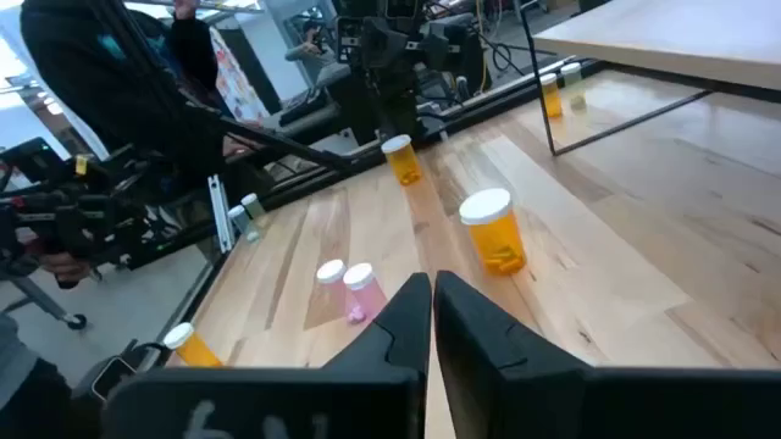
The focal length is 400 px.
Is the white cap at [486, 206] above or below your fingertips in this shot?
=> above
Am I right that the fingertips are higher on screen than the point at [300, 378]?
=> yes
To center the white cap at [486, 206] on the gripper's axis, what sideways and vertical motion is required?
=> 6.3 cm to the right and 4.6 cm down
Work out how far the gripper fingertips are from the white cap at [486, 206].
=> 22.2 cm
